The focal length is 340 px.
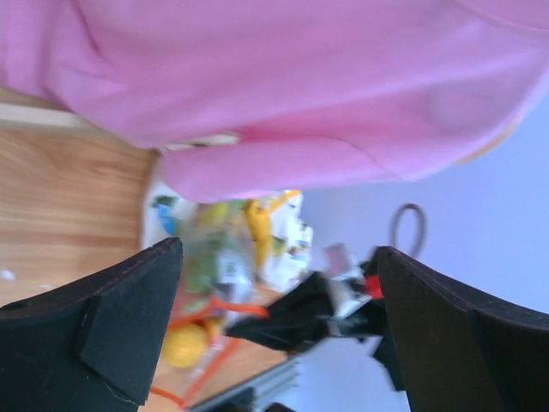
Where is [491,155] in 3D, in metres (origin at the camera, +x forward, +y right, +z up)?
(0.740, 0.473, 0.119)

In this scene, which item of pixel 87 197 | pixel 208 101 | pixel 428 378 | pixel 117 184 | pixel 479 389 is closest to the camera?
pixel 479 389

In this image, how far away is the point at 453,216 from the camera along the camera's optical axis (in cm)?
76.4

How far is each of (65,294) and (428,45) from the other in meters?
0.240

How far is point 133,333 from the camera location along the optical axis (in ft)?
0.335

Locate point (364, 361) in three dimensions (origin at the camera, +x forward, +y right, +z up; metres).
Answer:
(0.822, 0.210, -0.377)

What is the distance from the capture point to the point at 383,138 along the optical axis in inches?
9.85

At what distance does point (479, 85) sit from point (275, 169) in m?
0.155

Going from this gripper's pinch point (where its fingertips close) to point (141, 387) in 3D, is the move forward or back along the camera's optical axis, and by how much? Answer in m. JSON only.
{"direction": "back", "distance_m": 0.040}

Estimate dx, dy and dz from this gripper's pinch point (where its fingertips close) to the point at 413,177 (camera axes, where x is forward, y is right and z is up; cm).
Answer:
(10.8, 10.3, 4.3)

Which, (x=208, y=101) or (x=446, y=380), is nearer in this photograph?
(x=446, y=380)

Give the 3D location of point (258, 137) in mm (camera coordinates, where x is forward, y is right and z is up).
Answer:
(300, -19, 64)

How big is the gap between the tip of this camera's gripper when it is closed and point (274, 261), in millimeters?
530

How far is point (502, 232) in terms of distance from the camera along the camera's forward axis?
0.709 m

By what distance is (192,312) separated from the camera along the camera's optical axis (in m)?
0.439

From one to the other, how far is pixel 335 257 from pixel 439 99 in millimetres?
192

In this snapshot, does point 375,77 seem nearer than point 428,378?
No

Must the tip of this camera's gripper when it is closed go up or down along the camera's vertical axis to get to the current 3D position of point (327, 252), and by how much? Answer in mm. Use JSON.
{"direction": "down", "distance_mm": 30}

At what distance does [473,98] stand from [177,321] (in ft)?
1.372

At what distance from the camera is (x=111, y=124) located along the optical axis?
0.344m

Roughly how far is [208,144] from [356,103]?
0.467ft

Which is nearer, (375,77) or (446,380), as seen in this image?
(446,380)

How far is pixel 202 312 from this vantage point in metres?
0.444

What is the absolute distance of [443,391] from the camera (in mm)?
87

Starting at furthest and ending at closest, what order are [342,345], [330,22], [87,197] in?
[342,345]
[87,197]
[330,22]

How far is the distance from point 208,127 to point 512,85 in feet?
0.764

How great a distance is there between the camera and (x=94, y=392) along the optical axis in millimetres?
82
